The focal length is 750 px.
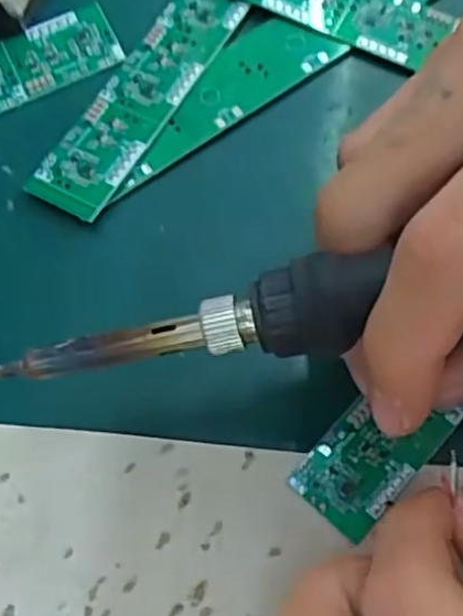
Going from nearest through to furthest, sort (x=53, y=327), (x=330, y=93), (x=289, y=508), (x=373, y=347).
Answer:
1. (x=373, y=347)
2. (x=289, y=508)
3. (x=53, y=327)
4. (x=330, y=93)

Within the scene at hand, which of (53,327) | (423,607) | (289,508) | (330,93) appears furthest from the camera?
(330,93)

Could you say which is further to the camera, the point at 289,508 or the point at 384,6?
the point at 384,6

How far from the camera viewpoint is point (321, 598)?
0.15 meters

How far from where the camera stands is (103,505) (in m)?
0.20

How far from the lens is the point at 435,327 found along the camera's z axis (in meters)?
0.14

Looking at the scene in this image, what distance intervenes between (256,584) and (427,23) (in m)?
0.18

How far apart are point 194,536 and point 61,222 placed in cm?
10.1

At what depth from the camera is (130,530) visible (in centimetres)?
19.6

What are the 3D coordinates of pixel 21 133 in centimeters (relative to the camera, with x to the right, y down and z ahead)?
(-6.5, -5.4, 24.4)

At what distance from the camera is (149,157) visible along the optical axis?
0.772ft

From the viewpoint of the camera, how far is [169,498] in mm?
198

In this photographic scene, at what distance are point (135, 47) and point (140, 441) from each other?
130mm

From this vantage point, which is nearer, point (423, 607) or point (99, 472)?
point (423, 607)

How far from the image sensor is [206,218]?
0.23 metres

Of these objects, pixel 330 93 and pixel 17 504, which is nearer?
pixel 17 504

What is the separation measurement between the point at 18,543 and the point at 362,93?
0.554ft

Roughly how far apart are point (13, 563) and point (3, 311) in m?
0.07

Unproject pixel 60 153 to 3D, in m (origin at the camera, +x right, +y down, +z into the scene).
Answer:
(-0.052, -0.047, 0.237)

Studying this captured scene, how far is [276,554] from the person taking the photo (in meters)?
0.19

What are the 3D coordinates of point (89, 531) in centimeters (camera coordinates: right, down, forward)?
(-3.7, 5.9, 19.6)

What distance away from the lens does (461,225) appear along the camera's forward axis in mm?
137
